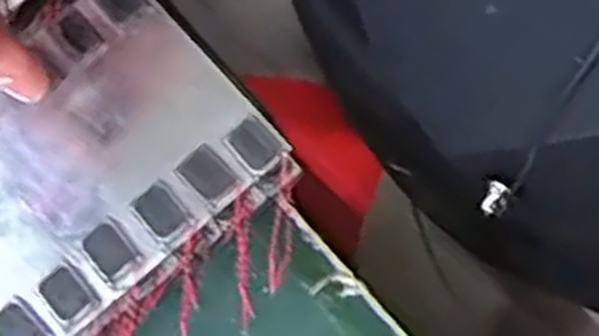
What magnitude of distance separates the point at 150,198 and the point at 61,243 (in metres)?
0.03

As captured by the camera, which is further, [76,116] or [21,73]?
[76,116]

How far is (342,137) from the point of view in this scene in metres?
0.56

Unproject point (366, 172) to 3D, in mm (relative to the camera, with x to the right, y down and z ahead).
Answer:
(39, 3, 556)

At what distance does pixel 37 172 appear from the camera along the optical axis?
281 mm

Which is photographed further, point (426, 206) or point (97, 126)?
point (426, 206)

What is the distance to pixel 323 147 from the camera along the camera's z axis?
557mm

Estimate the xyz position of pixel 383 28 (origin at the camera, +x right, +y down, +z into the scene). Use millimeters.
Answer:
(26, -44, 301)

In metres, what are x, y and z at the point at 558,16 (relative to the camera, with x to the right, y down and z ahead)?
(0.061, -0.035, 0.223)

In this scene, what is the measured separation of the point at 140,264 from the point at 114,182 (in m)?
0.03

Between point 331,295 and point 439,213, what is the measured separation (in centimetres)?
16.1

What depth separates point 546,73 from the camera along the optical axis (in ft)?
0.78

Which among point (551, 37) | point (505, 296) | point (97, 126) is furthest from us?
point (505, 296)

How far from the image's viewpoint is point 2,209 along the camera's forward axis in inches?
11.00

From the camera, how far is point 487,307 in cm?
46.0

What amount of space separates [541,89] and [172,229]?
0.11m

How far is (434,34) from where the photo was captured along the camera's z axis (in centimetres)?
27.5

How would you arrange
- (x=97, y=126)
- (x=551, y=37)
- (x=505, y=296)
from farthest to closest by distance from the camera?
(x=505, y=296), (x=97, y=126), (x=551, y=37)

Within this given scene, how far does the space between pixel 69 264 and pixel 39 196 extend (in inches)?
0.89

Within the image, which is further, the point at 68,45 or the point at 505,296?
the point at 505,296

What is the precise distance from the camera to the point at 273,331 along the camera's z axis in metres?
0.29

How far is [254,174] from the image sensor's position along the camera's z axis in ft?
0.92

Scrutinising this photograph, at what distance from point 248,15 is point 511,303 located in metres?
0.20
